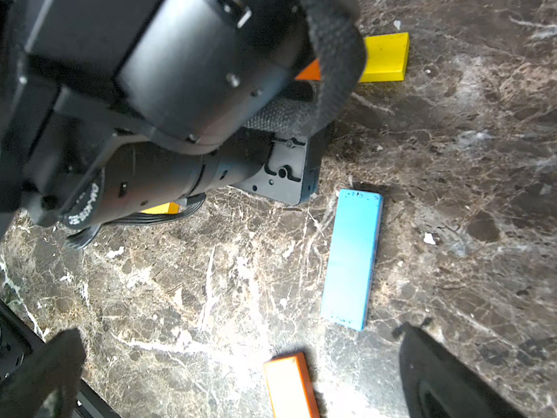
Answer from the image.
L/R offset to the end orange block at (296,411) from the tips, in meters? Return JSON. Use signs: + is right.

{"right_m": 0.042}

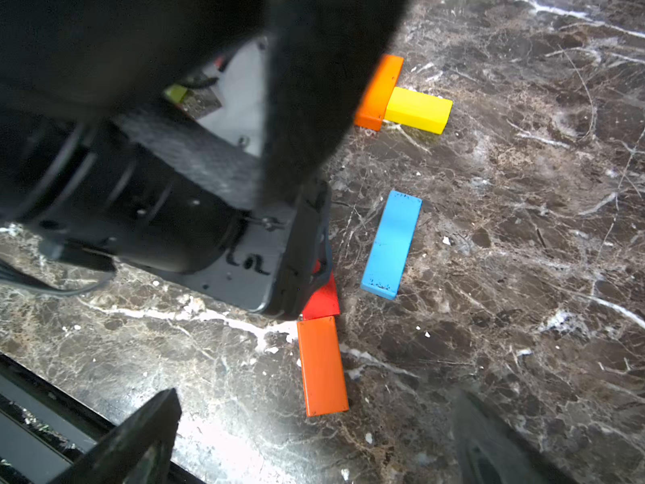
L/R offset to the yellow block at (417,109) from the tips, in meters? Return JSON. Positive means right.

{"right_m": 0.103}

